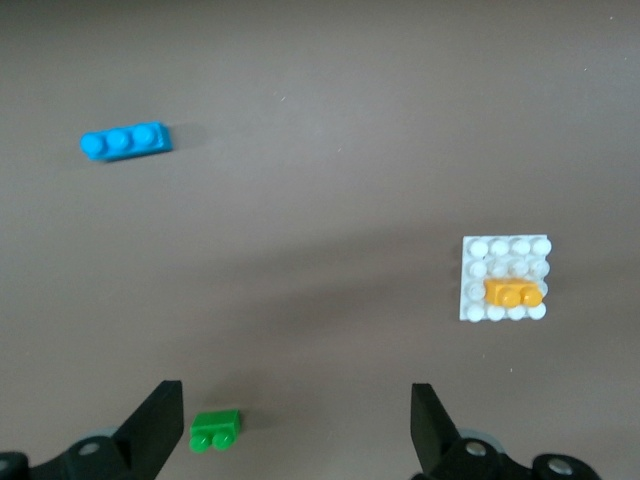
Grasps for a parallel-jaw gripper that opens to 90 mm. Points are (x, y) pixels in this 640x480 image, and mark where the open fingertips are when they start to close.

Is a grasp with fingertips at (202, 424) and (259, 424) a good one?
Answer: No

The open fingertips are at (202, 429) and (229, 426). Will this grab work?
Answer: No

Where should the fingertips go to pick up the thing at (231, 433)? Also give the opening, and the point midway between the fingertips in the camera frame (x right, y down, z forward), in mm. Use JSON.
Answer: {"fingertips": [[188, 431], [244, 424]], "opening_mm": 82, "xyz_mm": [-157, 269, 563]}

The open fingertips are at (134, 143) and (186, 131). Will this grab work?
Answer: No

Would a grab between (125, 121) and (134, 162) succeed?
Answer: Yes

